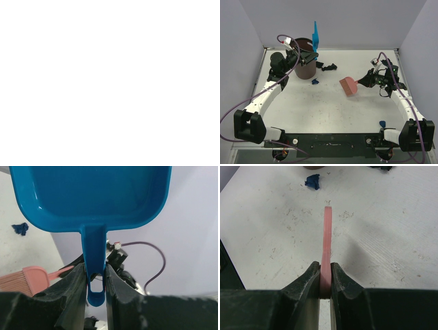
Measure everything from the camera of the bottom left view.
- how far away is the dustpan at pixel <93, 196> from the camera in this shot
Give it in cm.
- Approx. 12.7 cm
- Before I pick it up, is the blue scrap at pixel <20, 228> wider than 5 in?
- No
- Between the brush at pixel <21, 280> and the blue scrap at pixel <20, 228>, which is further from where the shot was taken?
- The blue scrap
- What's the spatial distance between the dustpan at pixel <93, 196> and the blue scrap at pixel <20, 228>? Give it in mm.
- Approx. 561 mm
